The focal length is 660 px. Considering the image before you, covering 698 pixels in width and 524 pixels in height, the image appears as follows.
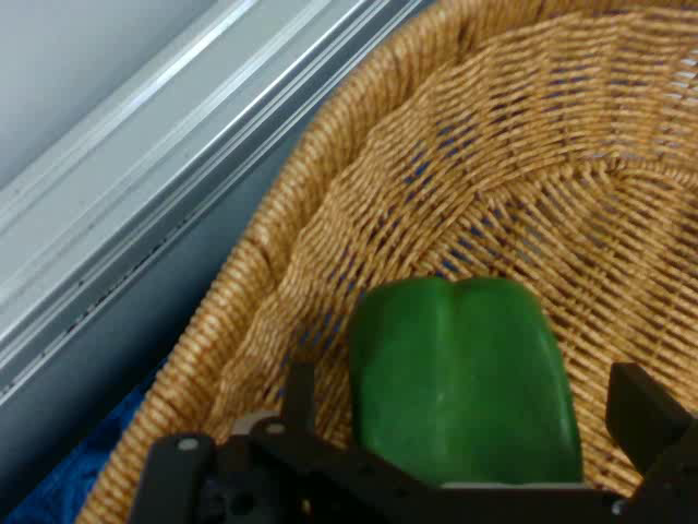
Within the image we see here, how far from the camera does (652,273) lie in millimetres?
253

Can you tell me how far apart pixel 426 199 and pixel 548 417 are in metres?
0.100

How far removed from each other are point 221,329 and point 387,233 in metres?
0.077

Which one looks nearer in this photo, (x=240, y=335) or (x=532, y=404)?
(x=532, y=404)

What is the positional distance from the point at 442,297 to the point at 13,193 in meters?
0.174

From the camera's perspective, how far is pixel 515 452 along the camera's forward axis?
170 mm

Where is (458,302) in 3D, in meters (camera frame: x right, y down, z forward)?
(0.031, 0.012, 0.188)

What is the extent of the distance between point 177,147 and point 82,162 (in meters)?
0.037

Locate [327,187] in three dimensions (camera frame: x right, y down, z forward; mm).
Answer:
(-7, -24, 217)

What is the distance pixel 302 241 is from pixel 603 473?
133mm

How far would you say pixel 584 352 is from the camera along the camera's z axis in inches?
9.63

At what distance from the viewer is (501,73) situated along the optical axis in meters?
0.234

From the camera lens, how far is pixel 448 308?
0.186 meters

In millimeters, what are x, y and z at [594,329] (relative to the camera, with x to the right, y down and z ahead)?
(91, 25, 247)

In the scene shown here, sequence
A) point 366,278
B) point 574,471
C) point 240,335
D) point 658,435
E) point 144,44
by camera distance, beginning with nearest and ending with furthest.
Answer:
point 658,435 < point 574,471 < point 240,335 < point 366,278 < point 144,44

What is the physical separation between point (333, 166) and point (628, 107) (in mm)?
121

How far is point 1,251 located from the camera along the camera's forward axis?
25.0 cm

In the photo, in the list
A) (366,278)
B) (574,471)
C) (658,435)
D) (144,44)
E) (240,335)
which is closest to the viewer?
(658,435)

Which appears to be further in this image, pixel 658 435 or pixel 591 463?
pixel 591 463

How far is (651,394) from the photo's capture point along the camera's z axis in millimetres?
152

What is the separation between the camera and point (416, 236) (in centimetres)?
24.7

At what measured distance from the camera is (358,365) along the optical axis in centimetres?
19.0

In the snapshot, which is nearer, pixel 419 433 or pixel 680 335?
pixel 419 433
